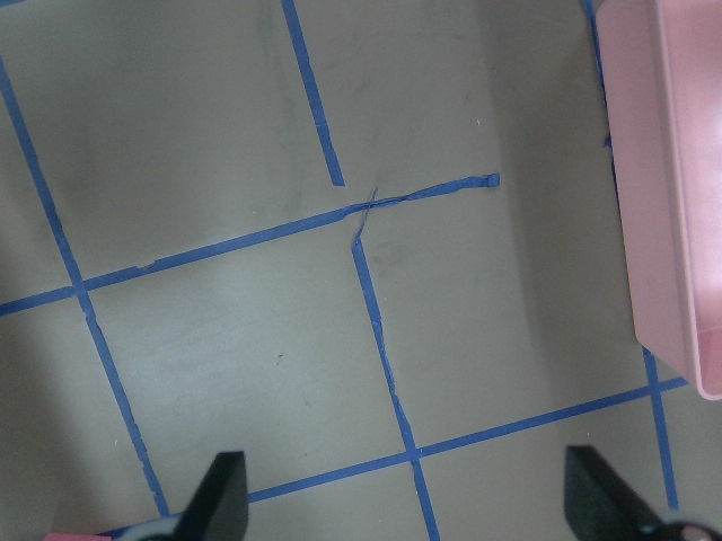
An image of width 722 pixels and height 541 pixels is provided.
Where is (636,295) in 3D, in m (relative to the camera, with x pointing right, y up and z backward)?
(0.239, -0.020, -0.455)

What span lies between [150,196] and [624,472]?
0.507 meters

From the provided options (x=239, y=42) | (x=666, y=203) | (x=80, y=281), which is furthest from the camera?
(x=80, y=281)

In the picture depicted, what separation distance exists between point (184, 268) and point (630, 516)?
1.340 ft

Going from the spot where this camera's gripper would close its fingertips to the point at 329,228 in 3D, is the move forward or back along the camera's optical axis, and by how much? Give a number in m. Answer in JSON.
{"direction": "forward", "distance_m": 0.292}

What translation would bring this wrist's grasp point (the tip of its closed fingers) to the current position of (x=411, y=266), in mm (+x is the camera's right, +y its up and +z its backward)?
(31, 63, -300)

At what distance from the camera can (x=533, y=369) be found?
1.579 feet

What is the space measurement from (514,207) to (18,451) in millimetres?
503

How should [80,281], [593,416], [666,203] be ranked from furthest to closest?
[593,416] → [80,281] → [666,203]

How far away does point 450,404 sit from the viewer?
48.5 cm

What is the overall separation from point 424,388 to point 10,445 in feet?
1.266

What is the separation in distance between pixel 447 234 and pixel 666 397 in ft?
0.857

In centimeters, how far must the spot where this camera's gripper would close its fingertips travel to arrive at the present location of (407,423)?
33.9

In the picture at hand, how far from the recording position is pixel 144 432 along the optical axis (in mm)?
482

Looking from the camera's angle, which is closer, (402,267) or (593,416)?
(402,267)

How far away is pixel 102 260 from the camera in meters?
0.452

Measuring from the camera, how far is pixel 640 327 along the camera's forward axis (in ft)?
1.511

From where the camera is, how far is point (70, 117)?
430mm

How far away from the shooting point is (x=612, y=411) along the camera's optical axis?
49.1cm

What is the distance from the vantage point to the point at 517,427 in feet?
1.613

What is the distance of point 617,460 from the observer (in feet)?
1.642

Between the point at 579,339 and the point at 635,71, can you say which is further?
the point at 579,339

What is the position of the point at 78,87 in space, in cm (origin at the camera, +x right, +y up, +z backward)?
(-23.2, 15.1, -42.6)

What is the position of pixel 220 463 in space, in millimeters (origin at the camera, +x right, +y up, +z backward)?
(-37, -51, -138)

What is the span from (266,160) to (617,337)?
1.153 feet

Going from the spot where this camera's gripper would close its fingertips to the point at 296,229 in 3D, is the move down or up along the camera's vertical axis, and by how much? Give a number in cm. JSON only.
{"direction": "up", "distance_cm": 9.5}

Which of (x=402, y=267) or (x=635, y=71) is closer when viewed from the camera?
(x=635, y=71)
